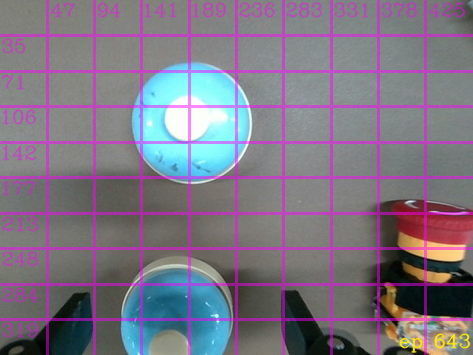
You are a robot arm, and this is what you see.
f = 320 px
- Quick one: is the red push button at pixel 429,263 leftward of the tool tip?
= no
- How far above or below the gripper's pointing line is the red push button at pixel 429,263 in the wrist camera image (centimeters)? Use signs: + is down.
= -1.9
